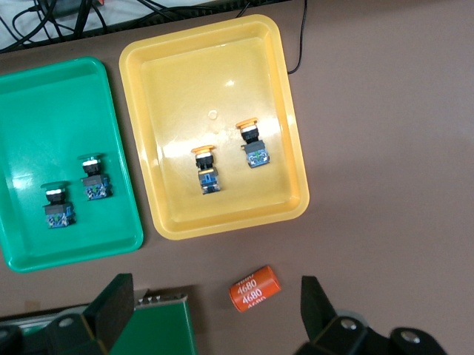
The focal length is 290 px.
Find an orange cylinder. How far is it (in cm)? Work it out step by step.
Pixel: (261, 285)
Edge pixels: (232, 301), (275, 276)
Size in pixels = √((275 − 232)² + (301 − 276)²) = 50 px
Physical size ≈ 8.3 cm
Distance from the camera = focal length × physical size / size in pixels = 290 × 8.3 / 50 = 48.1 cm
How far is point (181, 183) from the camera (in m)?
0.504
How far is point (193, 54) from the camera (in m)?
0.484
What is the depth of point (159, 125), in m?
0.495
